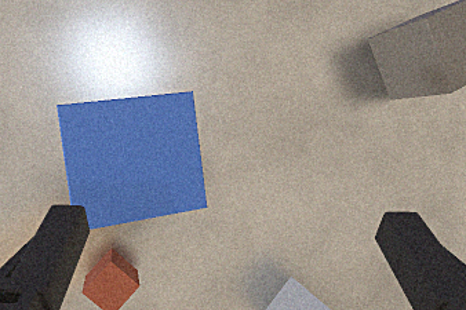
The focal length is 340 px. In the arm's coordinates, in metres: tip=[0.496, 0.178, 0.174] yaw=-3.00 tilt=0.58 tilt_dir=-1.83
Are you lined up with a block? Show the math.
Block: pixel (110, 283)
Spot straight below the gripper: (181, 181)
Offset right in the picture ≈ -0.039 m
Offset up in the picture ≈ -0.068 m
Picture right, in the arm's axes = (cos(yaw), sin(yaw)) = (cos(-3.00), sin(-3.00)) = (-0.990, -0.141)
Picture up, in the arm's axes = (-sin(yaw), cos(yaw)) = (0.141, -0.990)
Move = offset right · picture right + offset up · picture up = -0.039 · (-0.990, -0.141) + (-0.068) · (0.141, -0.990) = (0.029, 0.073) m
Target = tip + move = (0.496, 0.178) + (0.029, 0.073) = (0.525, 0.251) m
Length of the move = √(0.029² + 0.073²) = 0.079 m
Lined up (within 0.02 m)? 0.079 ≥ 0.02, so no
